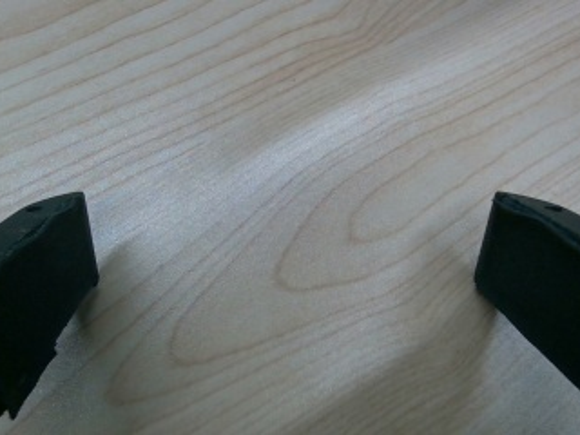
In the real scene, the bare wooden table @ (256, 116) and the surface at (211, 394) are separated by 0.074 m, point to point.
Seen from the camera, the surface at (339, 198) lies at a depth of 0.106 m.
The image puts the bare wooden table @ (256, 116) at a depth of 0.113 m.
